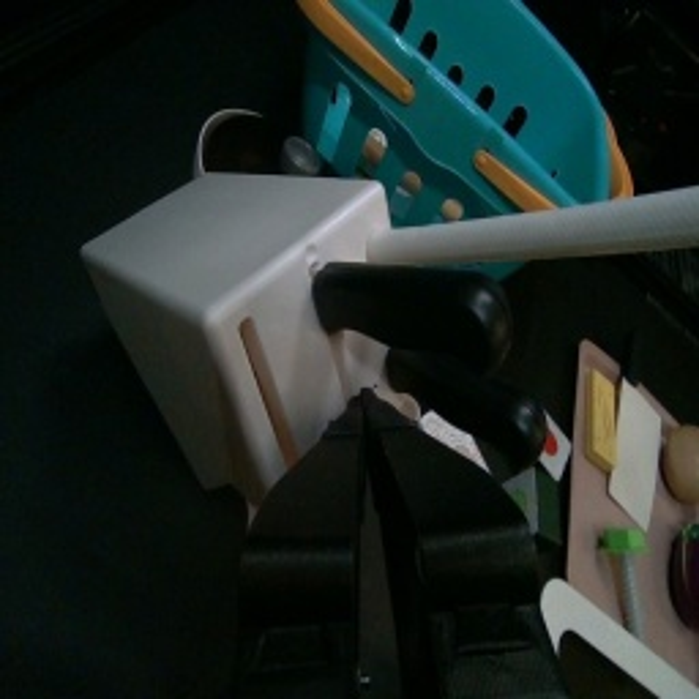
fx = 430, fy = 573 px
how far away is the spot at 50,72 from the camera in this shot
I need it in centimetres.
29.4
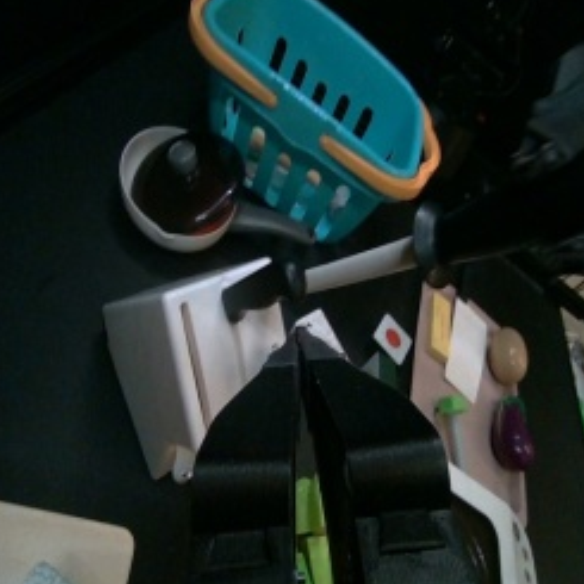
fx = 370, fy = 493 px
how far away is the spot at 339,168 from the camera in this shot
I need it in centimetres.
38.4
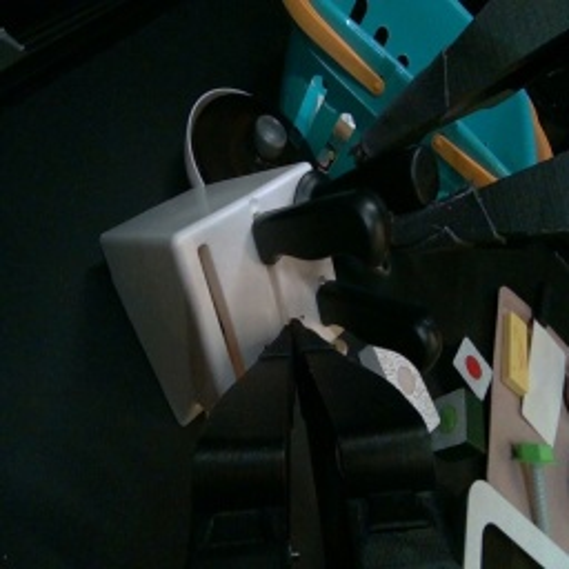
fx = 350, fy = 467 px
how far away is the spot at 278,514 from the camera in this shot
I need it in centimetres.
7.0
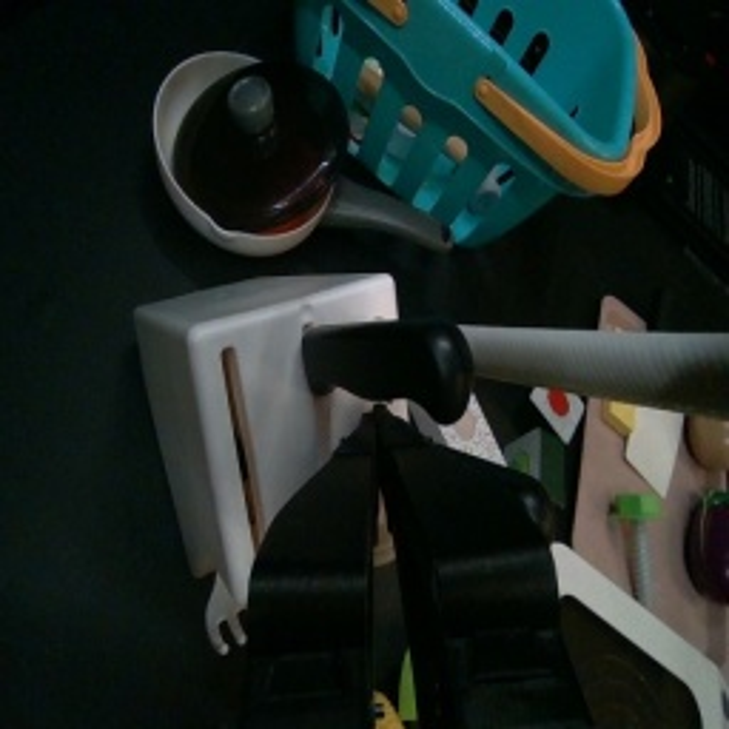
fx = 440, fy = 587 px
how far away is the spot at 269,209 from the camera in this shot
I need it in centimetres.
25.4
